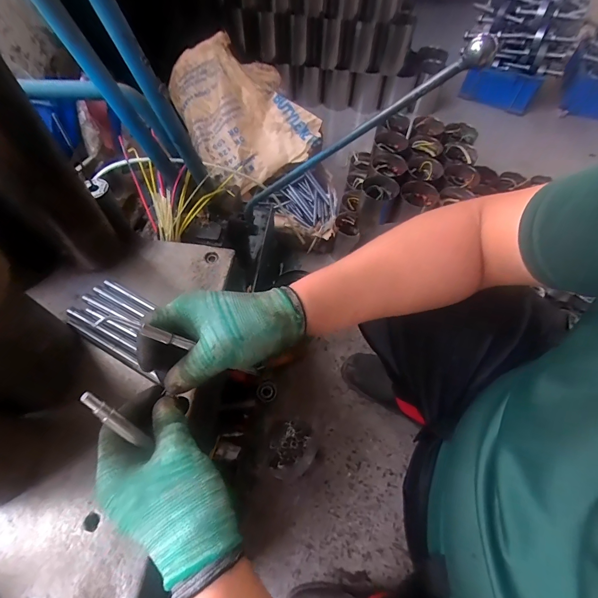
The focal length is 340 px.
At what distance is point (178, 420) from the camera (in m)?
0.283

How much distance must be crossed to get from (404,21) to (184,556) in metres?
1.601

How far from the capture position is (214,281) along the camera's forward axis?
1.538 ft

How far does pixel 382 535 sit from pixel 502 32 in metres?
1.735

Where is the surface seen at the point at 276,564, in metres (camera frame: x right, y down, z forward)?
(-0.045, 0.517, 0.660)

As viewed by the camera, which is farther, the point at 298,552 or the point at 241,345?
the point at 298,552

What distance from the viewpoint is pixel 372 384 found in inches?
31.75

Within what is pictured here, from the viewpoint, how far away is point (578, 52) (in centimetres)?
121.9

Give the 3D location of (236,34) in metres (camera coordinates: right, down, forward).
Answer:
(-0.255, -1.084, 1.393)

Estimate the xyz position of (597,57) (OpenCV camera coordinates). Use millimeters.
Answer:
(1075, -871, 1224)

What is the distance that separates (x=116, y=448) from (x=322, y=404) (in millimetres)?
613

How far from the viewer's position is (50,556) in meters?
0.312

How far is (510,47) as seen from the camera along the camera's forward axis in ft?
4.274

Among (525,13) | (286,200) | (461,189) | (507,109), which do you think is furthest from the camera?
(507,109)

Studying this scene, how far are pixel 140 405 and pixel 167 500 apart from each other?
0.084 metres

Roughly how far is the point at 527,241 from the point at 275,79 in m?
1.045

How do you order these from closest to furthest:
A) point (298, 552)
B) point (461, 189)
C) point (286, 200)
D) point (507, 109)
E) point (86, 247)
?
1. point (86, 247)
2. point (298, 552)
3. point (461, 189)
4. point (286, 200)
5. point (507, 109)

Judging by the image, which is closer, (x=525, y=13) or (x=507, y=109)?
(x=525, y=13)

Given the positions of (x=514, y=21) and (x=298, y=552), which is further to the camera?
(x=514, y=21)

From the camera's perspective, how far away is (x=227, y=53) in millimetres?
971

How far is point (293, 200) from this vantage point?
1.041 meters

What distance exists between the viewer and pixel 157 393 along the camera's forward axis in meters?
0.302

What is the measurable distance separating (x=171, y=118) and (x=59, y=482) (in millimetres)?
472
